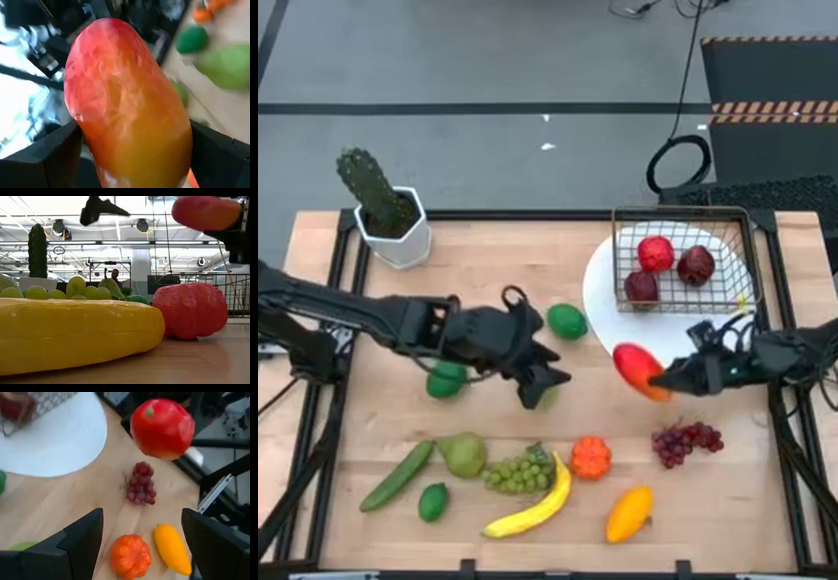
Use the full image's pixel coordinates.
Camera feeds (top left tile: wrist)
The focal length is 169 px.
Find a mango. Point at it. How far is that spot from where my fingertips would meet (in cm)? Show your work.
Where the fingertips would meet: pixel (129, 123), depth ~ 10.9 cm
Mango: pixel (125, 112), depth ~ 7.3 cm
Ahead = object depth - fingertip depth = 7.3 - 10.9 = -3.6 cm
Right of the fingertips ~ -0.5 cm
Down from the fingertips ~ -1.1 cm
Straight-line distance = sqrt(ahead**2 + right**2 + down**2) = sqrt((-3.6)**2 + (-0.5)**2 + (-1.1)**2) = 3.8 cm
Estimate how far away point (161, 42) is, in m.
0.67
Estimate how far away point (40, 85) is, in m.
0.71
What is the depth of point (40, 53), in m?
0.26
